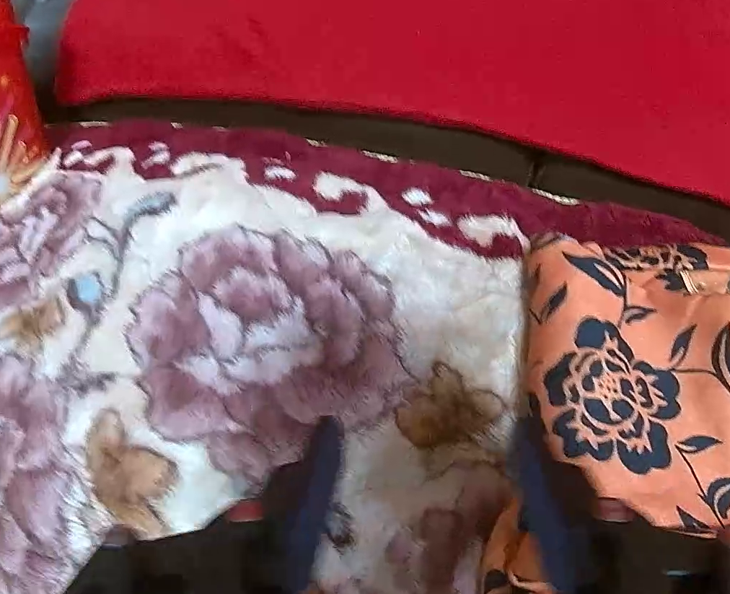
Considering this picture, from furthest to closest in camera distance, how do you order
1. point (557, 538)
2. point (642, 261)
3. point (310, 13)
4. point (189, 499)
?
point (310, 13) → point (642, 261) → point (189, 499) → point (557, 538)

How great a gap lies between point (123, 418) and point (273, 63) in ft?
1.007

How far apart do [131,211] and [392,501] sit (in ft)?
0.809

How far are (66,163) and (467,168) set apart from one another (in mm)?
352

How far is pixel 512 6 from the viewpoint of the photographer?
0.288 metres

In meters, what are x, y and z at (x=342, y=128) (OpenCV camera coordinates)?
(-0.021, -0.139, 0.350)

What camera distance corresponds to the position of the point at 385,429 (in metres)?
0.198

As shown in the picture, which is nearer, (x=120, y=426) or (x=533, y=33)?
(x=120, y=426)

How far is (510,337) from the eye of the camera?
0.229 m

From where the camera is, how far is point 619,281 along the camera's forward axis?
0.709ft

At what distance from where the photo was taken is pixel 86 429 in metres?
0.181

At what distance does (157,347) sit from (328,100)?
243mm

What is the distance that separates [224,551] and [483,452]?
152mm

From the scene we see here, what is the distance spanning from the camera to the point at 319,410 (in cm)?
20.1

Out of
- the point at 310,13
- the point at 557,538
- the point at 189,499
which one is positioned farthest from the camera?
the point at 310,13

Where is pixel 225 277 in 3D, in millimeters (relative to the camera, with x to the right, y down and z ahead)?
(-78, -11, 240)

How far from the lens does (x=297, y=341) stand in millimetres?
222

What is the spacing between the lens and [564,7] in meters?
0.276

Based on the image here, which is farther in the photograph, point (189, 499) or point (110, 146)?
point (110, 146)

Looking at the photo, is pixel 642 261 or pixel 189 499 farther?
pixel 642 261

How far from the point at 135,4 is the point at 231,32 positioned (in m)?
0.141

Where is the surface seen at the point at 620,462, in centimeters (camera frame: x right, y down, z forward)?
(9.7, 6.4, 14.1)

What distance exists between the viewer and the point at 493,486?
18.3cm
